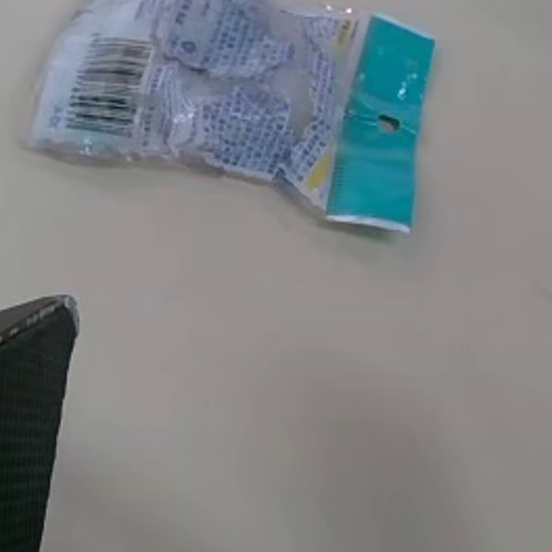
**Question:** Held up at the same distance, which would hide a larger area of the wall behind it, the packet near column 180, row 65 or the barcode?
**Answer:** the packet

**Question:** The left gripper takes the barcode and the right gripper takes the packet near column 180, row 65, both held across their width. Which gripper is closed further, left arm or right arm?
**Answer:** left arm

